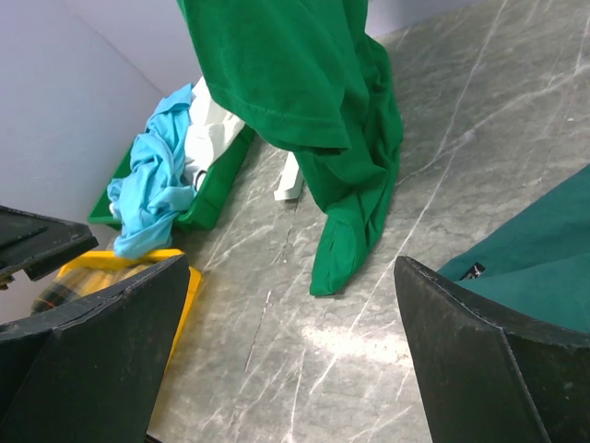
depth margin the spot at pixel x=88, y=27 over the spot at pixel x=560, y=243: 52.7 cm.
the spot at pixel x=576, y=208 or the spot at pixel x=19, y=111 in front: The spot at pixel x=576, y=208.
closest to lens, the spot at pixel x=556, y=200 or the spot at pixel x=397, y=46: The spot at pixel x=556, y=200.
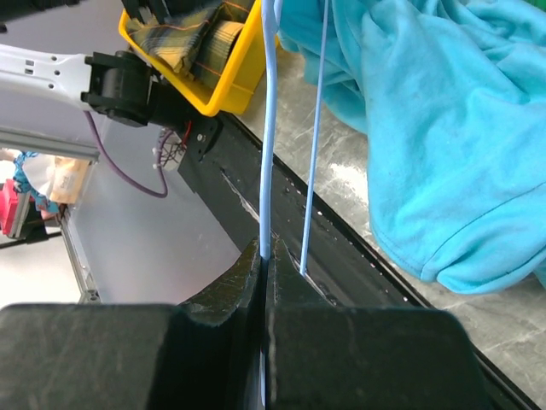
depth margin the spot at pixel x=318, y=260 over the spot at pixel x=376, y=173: 11.3 cm.
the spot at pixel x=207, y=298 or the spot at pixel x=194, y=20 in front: The spot at pixel x=207, y=298.
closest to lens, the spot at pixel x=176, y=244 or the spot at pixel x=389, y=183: The spot at pixel x=389, y=183.
